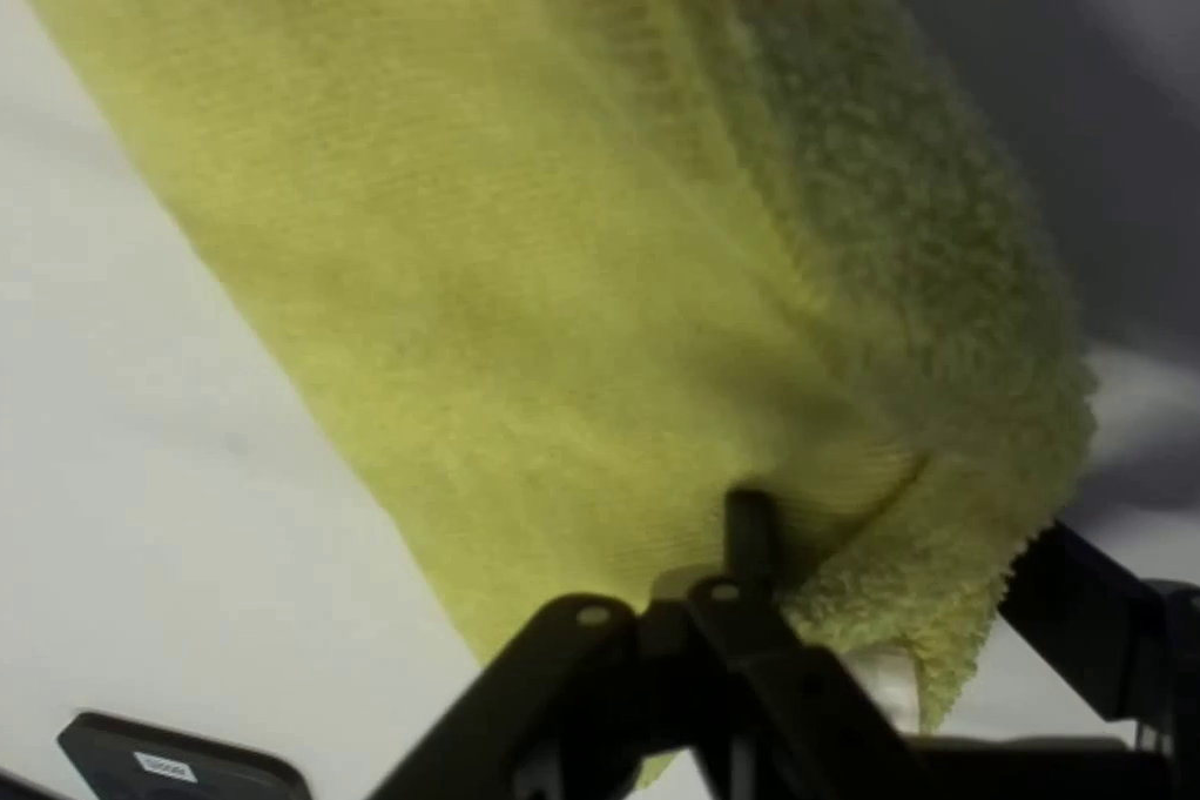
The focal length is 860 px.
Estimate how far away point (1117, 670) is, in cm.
11.0
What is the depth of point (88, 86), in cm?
13.4
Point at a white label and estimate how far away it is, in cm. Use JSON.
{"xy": [166, 767], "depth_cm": 29.8}
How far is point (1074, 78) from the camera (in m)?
0.115
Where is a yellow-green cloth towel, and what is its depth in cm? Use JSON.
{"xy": [619, 244], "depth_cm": 13.5}
